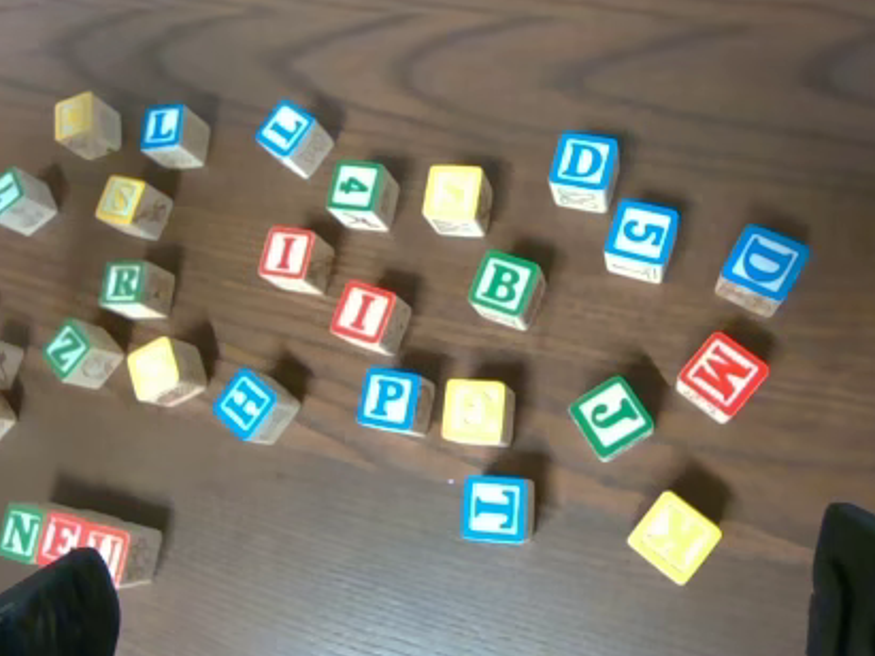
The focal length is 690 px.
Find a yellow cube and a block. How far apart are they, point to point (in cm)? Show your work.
Yellow cube: at (675, 537), depth ≈ 30.6 cm
Block: at (767, 260), depth ≈ 32.1 cm
Difference in the image plane ≈ 13.4 cm
Depth difference = 32.1 − 30.6 = 1.5 cm
Distance = √(difference in the image plane² + depth difference²) = √(13.4² + 1.5²) = 13.5 cm
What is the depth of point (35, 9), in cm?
55.2
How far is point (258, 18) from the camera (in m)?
0.485
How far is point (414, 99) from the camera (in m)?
0.433
